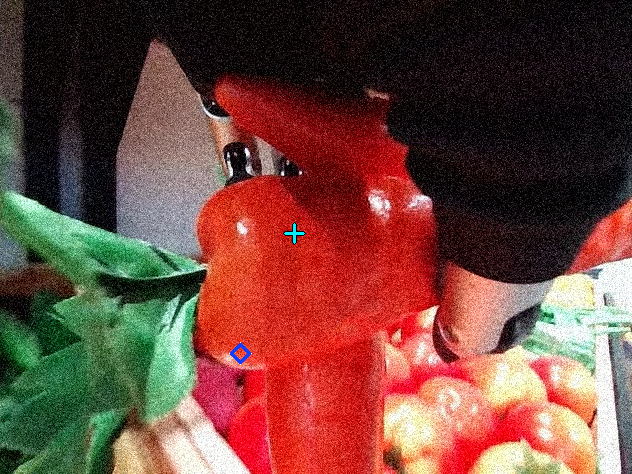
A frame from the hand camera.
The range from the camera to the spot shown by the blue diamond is 7.6 cm.
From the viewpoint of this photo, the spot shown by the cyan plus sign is 7.6 cm away.
